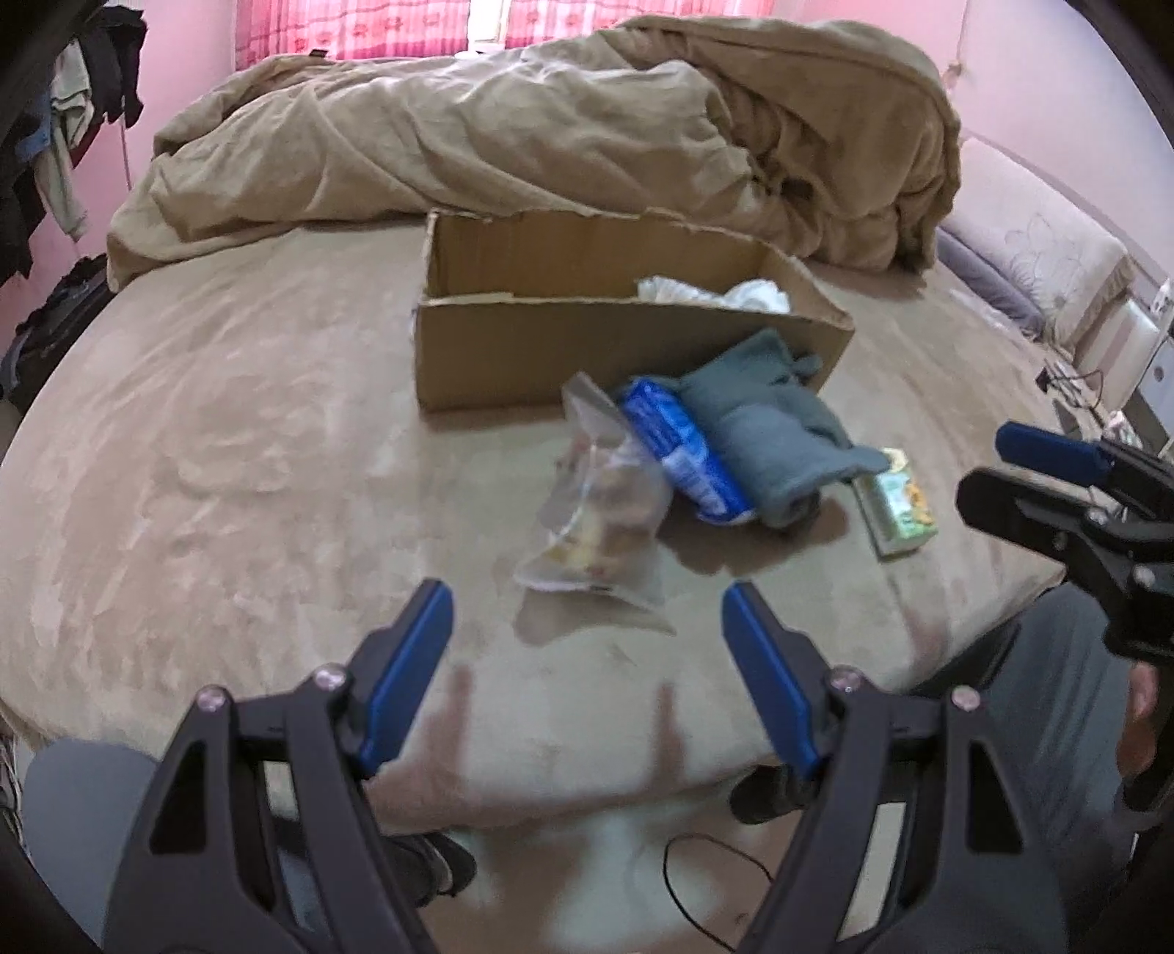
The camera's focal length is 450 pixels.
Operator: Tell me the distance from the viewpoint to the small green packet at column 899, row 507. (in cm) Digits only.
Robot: 21.4
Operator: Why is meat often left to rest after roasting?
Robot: Resting lets the juices settle back through the meat, so less runs out when it is carved.
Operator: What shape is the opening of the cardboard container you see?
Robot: Roughly rectangular
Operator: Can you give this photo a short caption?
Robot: Gripper facing items on a bed
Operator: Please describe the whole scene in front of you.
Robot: A bed with a beige cover has an open cardboard box on it, with a clear plastic bag, a blue packet, a grey-blue cloth and a small green and yellow carton in front. A bunched-up beige duvet lies behind the box, and pink curtains hang at the back of the room. Dark gripper jaws with blue pads reach in from the bottom and the right, and someone's grey-clad legs show near the bed's edge.
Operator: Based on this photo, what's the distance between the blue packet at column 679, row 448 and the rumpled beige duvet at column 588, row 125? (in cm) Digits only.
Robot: 38.3
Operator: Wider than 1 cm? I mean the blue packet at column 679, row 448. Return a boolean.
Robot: true
